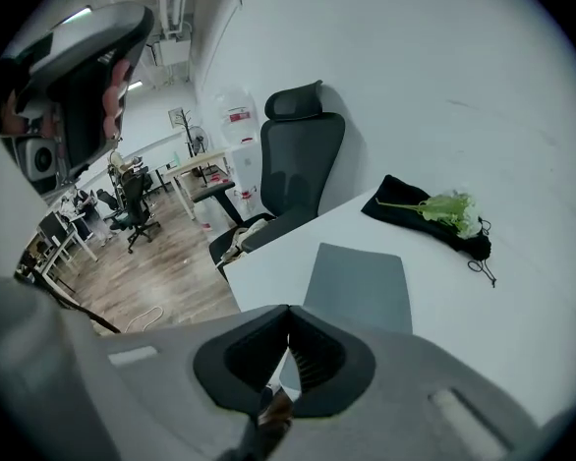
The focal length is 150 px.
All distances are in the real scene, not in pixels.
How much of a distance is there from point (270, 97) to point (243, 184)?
76.9cm

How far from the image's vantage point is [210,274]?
1214mm

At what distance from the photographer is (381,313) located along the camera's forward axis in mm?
167

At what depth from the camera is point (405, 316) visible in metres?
0.153

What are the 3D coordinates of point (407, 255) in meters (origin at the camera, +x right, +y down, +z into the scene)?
(0.230, 0.047, 0.238)

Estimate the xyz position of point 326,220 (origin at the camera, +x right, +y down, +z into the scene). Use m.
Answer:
(0.093, -0.024, 0.350)

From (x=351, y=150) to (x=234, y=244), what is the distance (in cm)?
70.1

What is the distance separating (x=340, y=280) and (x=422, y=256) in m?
0.183

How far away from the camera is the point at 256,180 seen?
130.2 cm

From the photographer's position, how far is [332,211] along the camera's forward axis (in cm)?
37.6

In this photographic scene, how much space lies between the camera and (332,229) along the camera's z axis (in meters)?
0.323

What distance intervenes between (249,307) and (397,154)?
0.601 m

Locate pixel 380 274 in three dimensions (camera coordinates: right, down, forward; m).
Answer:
(0.150, 0.071, 0.211)

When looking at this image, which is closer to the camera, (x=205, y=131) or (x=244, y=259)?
(x=244, y=259)

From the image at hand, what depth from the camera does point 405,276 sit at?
0.207 metres

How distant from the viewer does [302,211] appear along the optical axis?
1.556ft

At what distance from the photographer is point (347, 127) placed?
513 millimetres

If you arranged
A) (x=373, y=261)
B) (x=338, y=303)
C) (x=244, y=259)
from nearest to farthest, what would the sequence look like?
(x=338, y=303)
(x=373, y=261)
(x=244, y=259)

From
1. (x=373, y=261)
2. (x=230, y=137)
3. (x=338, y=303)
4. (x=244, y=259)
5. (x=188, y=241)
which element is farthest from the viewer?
(x=188, y=241)

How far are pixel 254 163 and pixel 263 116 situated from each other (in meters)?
0.398

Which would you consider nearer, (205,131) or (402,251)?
(402,251)

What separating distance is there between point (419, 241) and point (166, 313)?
63.46 inches

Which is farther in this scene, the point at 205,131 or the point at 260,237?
the point at 205,131
